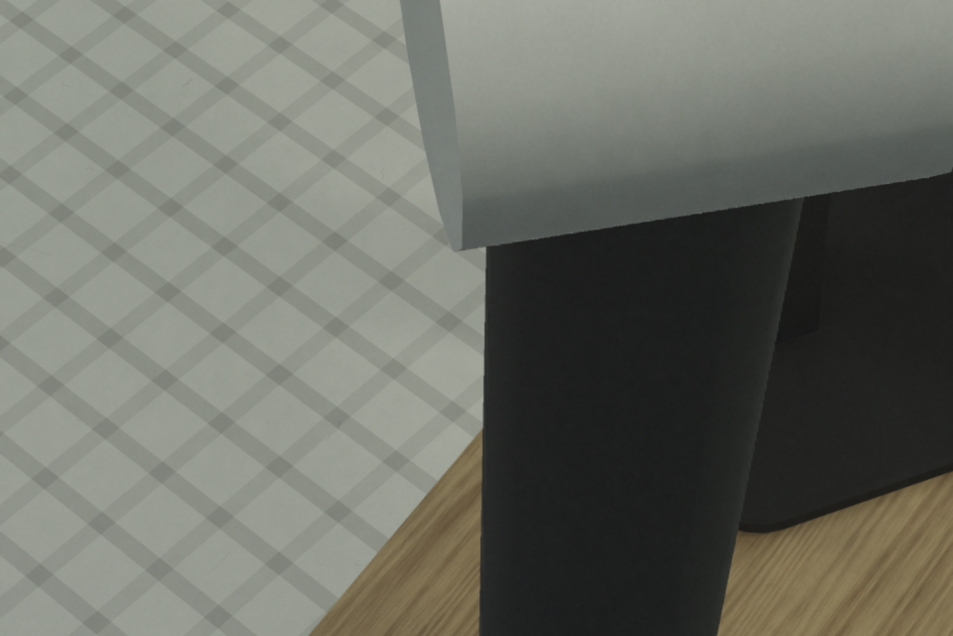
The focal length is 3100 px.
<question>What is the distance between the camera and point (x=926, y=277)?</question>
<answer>1.32 metres</answer>
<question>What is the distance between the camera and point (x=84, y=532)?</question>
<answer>1.26 metres</answer>
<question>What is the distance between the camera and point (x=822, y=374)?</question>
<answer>1.29 metres</answer>
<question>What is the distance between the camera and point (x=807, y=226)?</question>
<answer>1.25 metres</answer>
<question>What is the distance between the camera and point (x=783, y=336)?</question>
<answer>1.30 metres</answer>
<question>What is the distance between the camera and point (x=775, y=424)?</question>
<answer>1.28 metres</answer>
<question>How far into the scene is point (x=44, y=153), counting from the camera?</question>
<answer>1.40 metres</answer>
